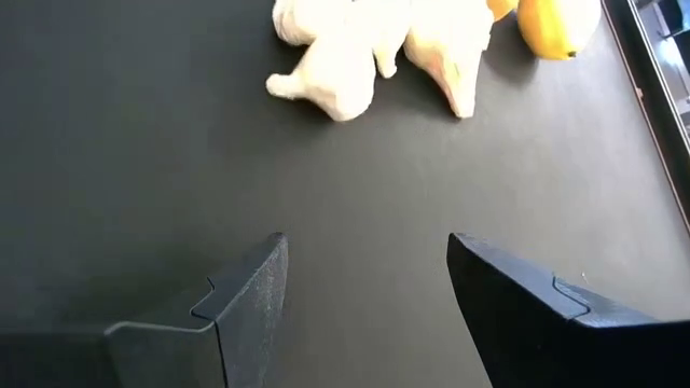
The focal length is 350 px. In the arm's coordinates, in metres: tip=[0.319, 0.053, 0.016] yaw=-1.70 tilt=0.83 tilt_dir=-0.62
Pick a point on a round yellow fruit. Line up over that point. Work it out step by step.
Round yellow fruit: pixel (559, 22)
Where the gripper would land: (330, 269)
Gap right in the picture ≈ 0.152 m
Gap up in the picture ≈ 0.170 m
Picture right, in the arm's axes = (cos(yaw), sin(yaw)) = (cos(-1.70), sin(-1.70)) = (-0.129, -0.992)
Picture up, in the arm's axes = (-sin(yaw), cos(yaw)) = (0.992, -0.129)
Move = gap right · picture right + gap up · picture up = 0.152 · (-0.129, -0.992) + 0.170 · (0.992, -0.129) = (0.149, -0.173) m
New position = tip + move = (0.319, 0.053) + (0.149, -0.173) = (0.468, -0.120) m
Distance to move = √(0.149² + (-0.173)²) = 0.228 m
Lined up already (within 0.02 m)? 0.228 ≥ 0.02, so no
